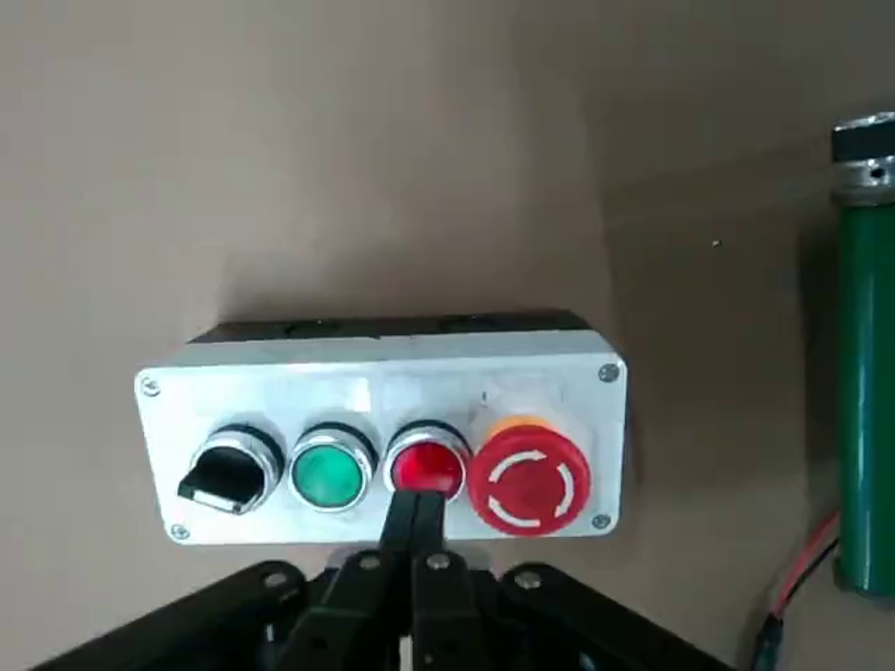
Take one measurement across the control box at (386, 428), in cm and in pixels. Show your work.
True span ~ 16.8 cm
Opposite edges: (146, 437), (624, 421)
Span in the image = sqrt((624 - 146)**2 + (437 - 421)**2) = 478 px
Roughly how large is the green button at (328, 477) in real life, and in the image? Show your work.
True span ~ 2.3 cm
Opposite edges: (304, 453), (352, 501)
Span in the image = sqrt((352 - 304)**2 + (501 - 453)**2) = 68 px
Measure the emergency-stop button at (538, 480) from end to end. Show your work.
True span ~ 3.8 cm
Opposite edges: (469, 480), (589, 480)
Span in the image = 589 - 469 = 120 px
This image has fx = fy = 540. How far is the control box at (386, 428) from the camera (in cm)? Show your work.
Depth = focal length * true span / span in the image = 540 * 16.8 / 478 = 19.0 cm
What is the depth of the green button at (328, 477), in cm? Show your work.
Depth = focal length * true span / span in the image = 540 * 2.3 / 68 = 18.3 cm
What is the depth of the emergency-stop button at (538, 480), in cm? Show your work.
Depth = focal length * true span / span in the image = 540 * 3.8 / 120 = 17.1 cm
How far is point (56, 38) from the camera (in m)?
0.215
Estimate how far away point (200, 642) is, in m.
0.088
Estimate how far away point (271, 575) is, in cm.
10.4
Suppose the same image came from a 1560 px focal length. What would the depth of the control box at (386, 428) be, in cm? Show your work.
Depth = focal length * true span / span in the image = 1560 * 16.8 / 478 = 54.8 cm
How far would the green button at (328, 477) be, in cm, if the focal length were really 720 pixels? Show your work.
Depth = focal length * true span / span in the image = 720 * 2.3 / 68 = 24.4 cm
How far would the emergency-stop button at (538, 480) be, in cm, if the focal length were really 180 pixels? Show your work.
Depth = focal length * true span / span in the image = 180 * 3.8 / 120 = 5.7 cm
